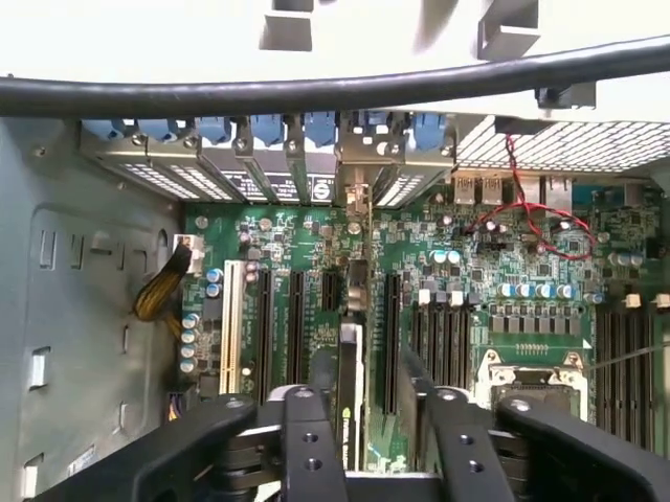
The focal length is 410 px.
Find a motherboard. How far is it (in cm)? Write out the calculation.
Pixel: (504, 318)
Edges: (181, 345), (655, 312)
Size in the image = sqrt((655 - 181)**2 + (345 - 312)**2) = 475 px
True size ~ 31.2 cm
Distance from the camera = focal length * true size / size in the image = 410 * 31.2 / 475 = 26.9 cm
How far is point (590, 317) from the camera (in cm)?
27.5
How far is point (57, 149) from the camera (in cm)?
14.8
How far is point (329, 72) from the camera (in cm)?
12.2
